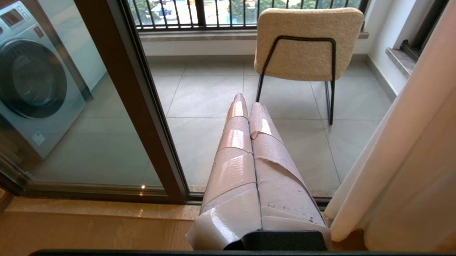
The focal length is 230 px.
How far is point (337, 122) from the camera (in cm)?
173.4
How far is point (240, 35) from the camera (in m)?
2.225
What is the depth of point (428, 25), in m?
1.641
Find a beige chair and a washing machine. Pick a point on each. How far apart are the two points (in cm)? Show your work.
Beige chair: pixel (302, 46), depth: about 131.7 cm
Washing machine: pixel (34, 71), depth: about 72.4 cm
Offset across the image: about 109.7 cm
Depth offset = 131.7 - 72.4 = 59.3 cm
Total distance = sqrt(offset across the image^2 + depth offset^2) = sqrt(109.7^2 + 59.3^2) = 124.7 cm
